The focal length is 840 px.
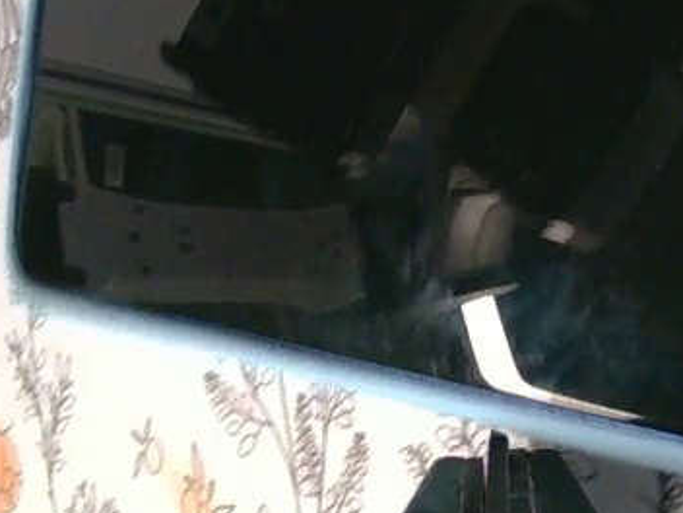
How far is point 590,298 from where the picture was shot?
0.089m

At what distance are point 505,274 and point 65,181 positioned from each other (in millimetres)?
98

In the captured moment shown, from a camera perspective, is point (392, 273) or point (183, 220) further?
point (183, 220)

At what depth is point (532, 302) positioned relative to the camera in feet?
0.310

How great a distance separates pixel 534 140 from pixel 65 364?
0.384ft

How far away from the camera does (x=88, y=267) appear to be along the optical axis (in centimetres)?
15.6

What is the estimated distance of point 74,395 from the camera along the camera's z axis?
0.174 meters

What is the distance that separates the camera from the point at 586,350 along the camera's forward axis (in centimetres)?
8.9

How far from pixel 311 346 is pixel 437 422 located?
0.021m

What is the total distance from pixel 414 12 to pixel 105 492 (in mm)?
107

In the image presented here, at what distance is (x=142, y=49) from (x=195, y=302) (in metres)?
0.046

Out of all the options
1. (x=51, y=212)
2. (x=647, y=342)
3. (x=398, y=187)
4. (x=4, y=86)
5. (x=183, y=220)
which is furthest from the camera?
(x=4, y=86)

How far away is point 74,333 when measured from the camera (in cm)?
17.5

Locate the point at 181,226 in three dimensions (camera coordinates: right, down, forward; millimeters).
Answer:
(-25, -5, 141)

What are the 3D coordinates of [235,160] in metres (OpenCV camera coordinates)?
(-0.016, -0.015, 0.133)

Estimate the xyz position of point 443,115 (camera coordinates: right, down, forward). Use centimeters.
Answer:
(1.3, -1.8, 10.4)

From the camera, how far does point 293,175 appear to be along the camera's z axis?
12.3 centimetres

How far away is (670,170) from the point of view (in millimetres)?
83

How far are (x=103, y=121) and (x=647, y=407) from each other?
0.366ft

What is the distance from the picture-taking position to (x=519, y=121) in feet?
0.317

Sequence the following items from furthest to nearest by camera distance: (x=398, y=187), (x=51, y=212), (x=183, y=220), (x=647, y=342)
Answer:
(x=51, y=212) > (x=183, y=220) > (x=398, y=187) > (x=647, y=342)

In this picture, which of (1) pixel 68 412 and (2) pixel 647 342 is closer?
(2) pixel 647 342

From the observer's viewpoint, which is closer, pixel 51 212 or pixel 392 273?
pixel 392 273
